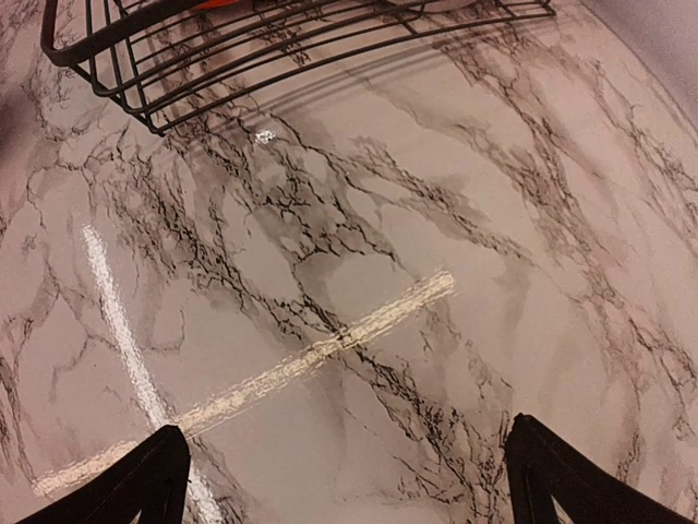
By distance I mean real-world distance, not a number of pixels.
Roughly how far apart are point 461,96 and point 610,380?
0.210 m

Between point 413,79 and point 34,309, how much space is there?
305mm

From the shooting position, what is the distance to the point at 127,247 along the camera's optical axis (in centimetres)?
20.5

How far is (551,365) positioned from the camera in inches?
7.27

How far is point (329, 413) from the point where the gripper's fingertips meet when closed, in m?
0.091

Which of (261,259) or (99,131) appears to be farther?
(99,131)

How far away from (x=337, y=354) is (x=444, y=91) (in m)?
0.186

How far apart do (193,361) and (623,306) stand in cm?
26.2

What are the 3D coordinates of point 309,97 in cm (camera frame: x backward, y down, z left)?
(-23.3, -10.7, 2.1)

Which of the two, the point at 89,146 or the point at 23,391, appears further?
the point at 89,146

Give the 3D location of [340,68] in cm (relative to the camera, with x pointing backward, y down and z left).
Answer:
(-24.1, -13.4, 0.0)

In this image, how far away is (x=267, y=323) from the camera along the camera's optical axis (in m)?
0.193

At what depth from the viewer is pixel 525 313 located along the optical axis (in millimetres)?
193

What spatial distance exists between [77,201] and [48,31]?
0.416 ft

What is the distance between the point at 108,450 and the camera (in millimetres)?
171

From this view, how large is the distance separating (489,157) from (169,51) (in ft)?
0.841

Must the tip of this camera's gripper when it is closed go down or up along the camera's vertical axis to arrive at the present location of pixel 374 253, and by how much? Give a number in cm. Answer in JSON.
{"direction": "up", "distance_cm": 5.4}

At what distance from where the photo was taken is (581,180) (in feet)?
0.713

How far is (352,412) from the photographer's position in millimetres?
180

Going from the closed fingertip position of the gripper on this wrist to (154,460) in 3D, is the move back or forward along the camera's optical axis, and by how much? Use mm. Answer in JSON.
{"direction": "back", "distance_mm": 20}

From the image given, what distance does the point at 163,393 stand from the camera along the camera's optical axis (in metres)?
0.181

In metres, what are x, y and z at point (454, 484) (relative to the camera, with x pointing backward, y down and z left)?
(-0.168, 0.119, -0.060)

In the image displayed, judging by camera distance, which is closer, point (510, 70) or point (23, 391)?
point (23, 391)

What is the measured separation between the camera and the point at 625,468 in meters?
0.164

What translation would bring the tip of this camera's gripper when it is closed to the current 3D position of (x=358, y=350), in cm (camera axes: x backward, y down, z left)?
(-9.5, -0.4, -0.7)
